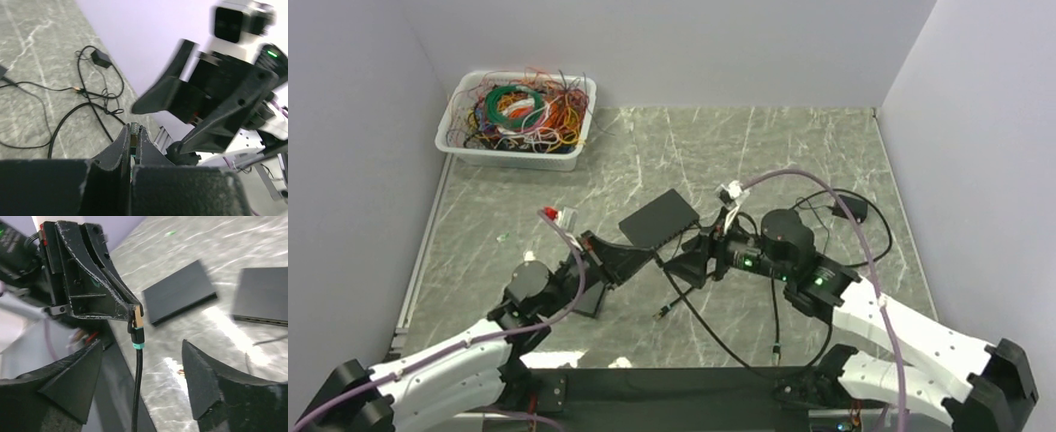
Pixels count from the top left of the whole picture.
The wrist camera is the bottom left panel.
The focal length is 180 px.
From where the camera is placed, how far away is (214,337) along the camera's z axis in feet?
1.121

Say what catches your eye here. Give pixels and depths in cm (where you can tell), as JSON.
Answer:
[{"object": "plug", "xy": [138, 321], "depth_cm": 16.3}, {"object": "black cable", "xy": [137, 387]}]

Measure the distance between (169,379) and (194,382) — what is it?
26.3 cm

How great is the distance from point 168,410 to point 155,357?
0.109 meters

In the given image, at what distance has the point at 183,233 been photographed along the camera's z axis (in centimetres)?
49.3

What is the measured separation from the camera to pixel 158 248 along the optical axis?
522 mm

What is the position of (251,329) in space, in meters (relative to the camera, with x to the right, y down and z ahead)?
(0.185, 0.011, 0.313)

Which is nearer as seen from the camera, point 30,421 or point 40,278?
point 30,421

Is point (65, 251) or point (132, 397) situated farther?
point (132, 397)

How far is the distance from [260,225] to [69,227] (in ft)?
1.309

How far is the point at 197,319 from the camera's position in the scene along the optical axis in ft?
1.224

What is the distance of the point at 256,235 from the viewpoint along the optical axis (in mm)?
376

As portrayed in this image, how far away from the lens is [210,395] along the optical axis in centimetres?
7.7

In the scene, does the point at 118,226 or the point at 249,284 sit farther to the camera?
the point at 118,226

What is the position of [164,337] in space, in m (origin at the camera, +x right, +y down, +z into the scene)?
(0.039, 0.033, 0.398)

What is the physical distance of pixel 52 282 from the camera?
19.4cm

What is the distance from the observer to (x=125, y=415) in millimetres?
370

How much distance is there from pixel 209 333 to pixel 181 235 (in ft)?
0.999
